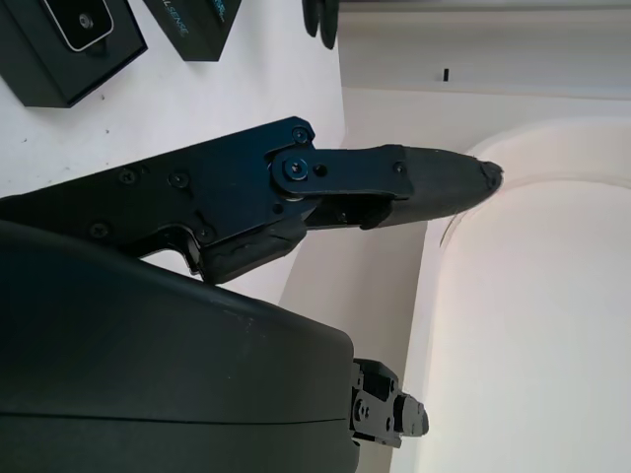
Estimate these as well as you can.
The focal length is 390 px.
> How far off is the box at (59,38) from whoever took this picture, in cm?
21.5
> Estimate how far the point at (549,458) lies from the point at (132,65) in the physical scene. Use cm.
83.8
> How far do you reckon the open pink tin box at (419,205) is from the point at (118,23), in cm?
not in the image
